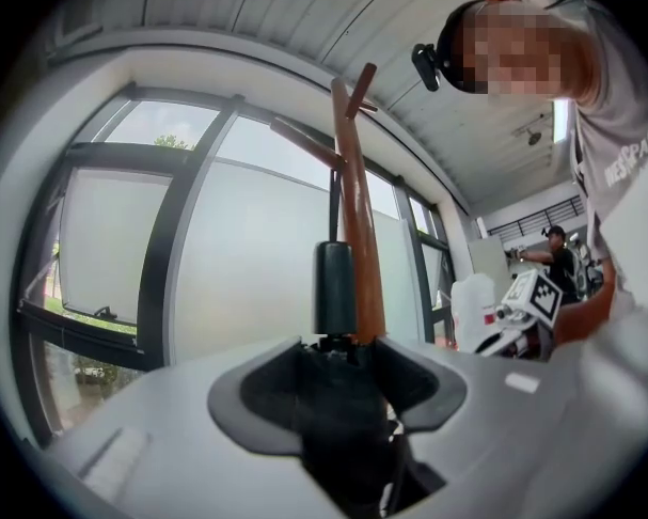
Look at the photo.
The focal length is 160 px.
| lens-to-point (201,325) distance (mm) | 546 |
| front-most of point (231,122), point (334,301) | point (334,301) |
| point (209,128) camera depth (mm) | 622 |
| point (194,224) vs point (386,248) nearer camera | point (194,224) |
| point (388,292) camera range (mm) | 1107 |
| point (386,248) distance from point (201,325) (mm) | 1259 |
